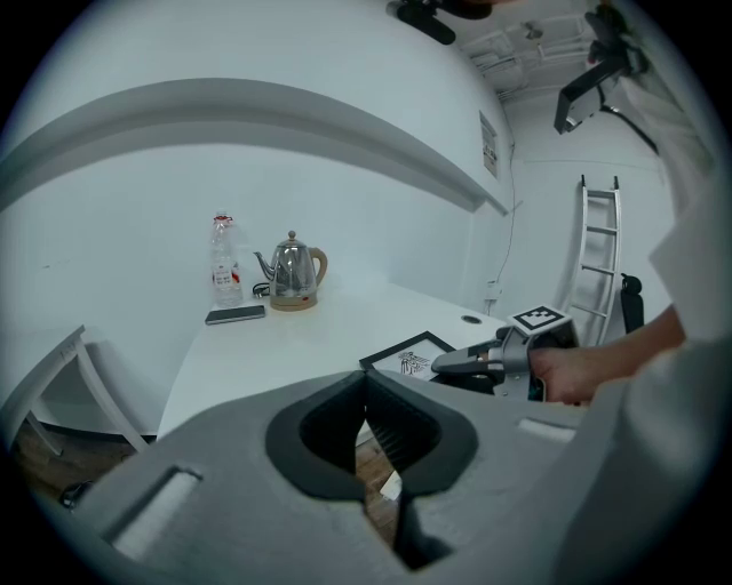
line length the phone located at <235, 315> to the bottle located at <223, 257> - 199 mm
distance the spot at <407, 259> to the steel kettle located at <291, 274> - 690 mm
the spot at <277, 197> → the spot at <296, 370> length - 594 mm
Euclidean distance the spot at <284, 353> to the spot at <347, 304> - 306 mm
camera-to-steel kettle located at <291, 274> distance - 501 mm
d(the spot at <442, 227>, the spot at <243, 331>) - 1242 mm
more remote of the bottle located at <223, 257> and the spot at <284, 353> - the bottle located at <223, 257>
